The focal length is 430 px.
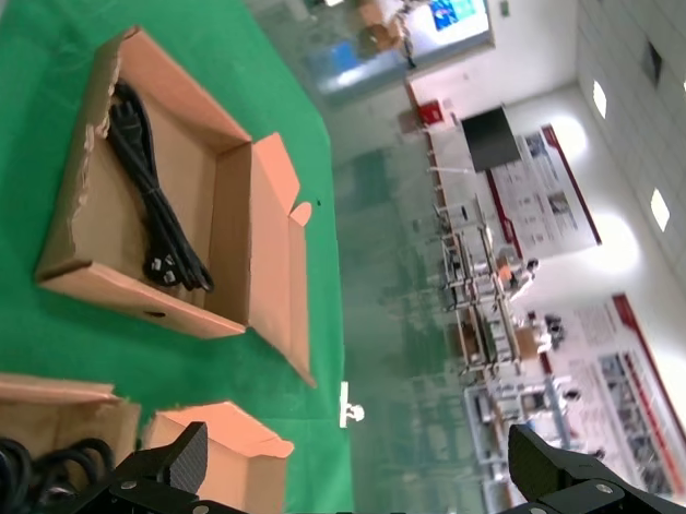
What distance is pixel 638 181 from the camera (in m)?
4.773

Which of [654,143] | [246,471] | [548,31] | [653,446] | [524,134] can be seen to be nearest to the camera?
[246,471]

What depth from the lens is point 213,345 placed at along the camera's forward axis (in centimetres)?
45.8

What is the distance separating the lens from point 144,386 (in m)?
0.368

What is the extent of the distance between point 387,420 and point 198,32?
8.137 feet

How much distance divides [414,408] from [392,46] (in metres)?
4.457

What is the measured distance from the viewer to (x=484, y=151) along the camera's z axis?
550.5cm

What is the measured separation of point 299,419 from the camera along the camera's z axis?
0.564m

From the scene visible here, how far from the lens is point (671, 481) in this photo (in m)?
3.643

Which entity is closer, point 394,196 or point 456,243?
point 394,196

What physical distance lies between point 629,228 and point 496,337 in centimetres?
199.0

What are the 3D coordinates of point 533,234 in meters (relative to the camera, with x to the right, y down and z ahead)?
(2.278, -0.275, 5.089)

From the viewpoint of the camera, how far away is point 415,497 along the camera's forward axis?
2639 mm

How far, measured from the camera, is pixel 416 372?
342.0 centimetres

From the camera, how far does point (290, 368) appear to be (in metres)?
0.579

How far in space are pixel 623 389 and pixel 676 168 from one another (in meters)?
2.176

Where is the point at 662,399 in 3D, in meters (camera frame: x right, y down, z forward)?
(2.990, 1.340, 3.938)

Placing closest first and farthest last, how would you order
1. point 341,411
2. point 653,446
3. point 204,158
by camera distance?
1. point 204,158
2. point 341,411
3. point 653,446

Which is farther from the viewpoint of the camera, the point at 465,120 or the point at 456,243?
the point at 465,120

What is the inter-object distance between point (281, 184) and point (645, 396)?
15.363 ft

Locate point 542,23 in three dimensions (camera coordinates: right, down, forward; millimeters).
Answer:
(2421, -2842, 5147)

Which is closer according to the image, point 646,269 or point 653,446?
point 653,446

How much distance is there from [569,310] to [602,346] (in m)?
0.475
